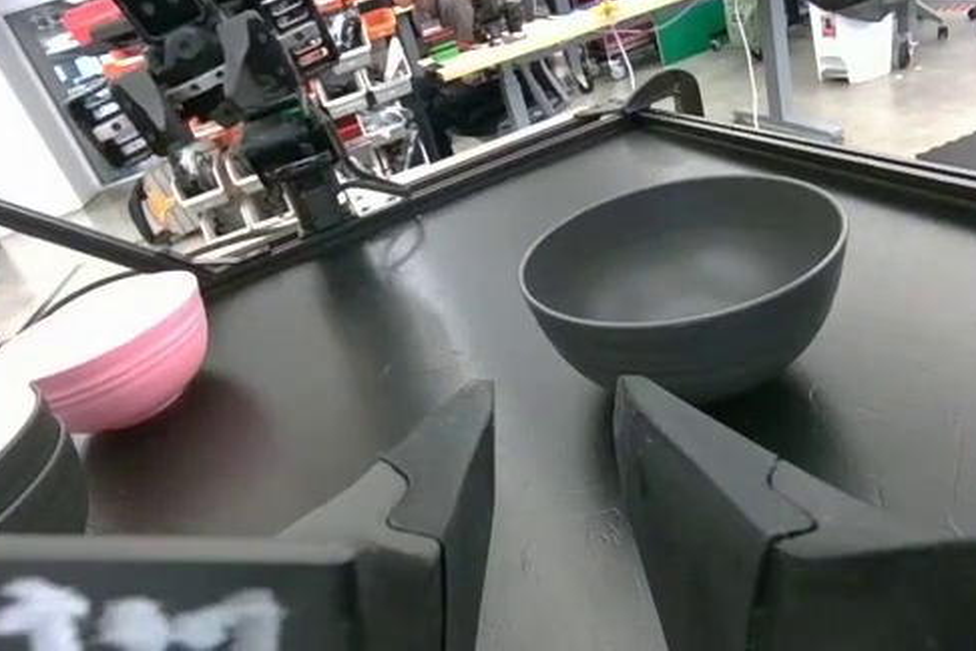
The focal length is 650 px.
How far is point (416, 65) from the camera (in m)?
2.29
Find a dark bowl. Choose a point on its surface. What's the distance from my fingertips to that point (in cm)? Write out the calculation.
Where the fingertips would meet: pixel (553, 403), depth ≈ 10.9 cm
Dark bowl: pixel (681, 280), depth ≈ 36.6 cm
Ahead = object depth - fingertip depth = 36.6 - 10.9 = 25.7 cm
Right of the fingertips ≈ 9.7 cm
Down from the fingertips ≈ -2.5 cm
Straight-line distance = sqrt(ahead^2 + right^2 + down^2) = sqrt(25.7^2 + 9.7^2 + (-2.5)^2) = 27.6 cm
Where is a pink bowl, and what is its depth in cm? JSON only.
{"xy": [111, 356], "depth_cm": 41.6}
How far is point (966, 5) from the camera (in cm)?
370.2
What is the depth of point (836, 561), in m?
0.05
